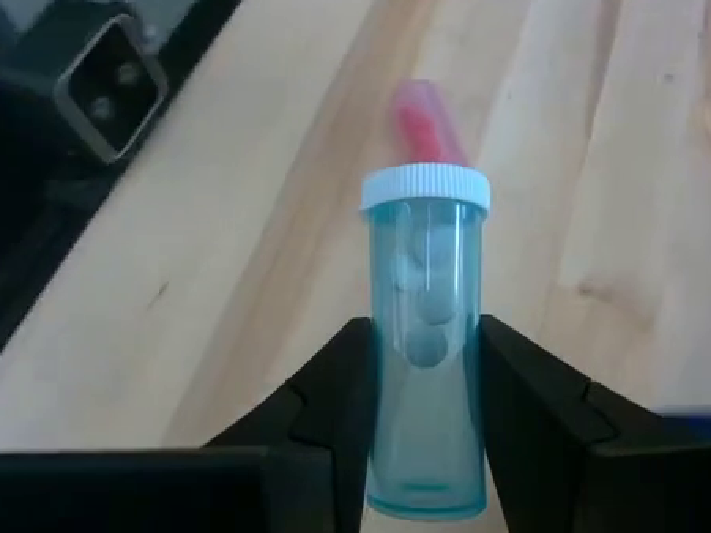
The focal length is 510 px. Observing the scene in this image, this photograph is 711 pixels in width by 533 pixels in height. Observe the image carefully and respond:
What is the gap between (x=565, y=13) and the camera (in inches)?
10.40

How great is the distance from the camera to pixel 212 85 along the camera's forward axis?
0.246 m

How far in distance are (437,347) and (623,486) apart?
53mm

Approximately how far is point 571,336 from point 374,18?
18.5cm

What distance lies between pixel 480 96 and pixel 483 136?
23mm

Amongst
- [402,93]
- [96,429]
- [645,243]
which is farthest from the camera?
[402,93]

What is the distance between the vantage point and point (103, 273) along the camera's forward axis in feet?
0.702

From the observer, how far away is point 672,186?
224 mm

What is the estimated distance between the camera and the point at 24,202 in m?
0.223

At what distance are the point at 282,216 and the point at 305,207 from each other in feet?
0.034

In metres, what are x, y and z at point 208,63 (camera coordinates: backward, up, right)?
(-0.250, 0.098, -0.071)

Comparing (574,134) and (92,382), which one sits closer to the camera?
(92,382)

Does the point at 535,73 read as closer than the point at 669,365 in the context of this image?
No

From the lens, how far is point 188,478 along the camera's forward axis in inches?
1.35

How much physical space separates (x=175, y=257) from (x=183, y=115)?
0.230ft

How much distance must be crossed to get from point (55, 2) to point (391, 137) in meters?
0.139

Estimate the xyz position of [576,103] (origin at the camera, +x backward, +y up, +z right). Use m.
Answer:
(-0.241, 0.079, 0.107)

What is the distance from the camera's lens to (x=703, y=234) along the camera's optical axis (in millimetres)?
215

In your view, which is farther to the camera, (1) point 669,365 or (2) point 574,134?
(2) point 574,134

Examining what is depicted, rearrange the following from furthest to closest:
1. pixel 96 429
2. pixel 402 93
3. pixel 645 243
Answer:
pixel 402 93
pixel 645 243
pixel 96 429

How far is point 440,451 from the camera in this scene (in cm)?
9.9

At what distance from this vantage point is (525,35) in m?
0.258

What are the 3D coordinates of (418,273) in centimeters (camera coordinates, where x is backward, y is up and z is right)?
(-10.5, -0.1, 1.3)
